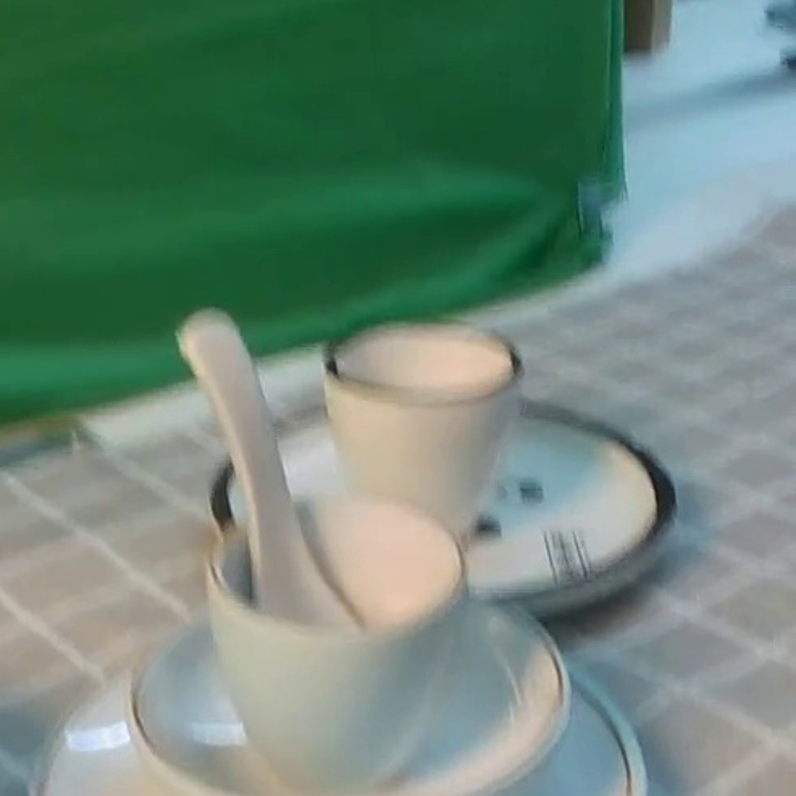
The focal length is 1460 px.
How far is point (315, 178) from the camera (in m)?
0.769
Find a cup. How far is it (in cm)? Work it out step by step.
Location: (420, 377)
Edges: (325, 382), (505, 444)
Span in pixels = sqrt((505 - 325)^2 + (444 - 382)^2) = 190 px
Real span ≈ 7.3 cm
Depth = focal length * real span / span in pixels = 1460 * 7.3 / 190 = 56.1 cm
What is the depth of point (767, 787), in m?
0.456
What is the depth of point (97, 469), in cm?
65.9
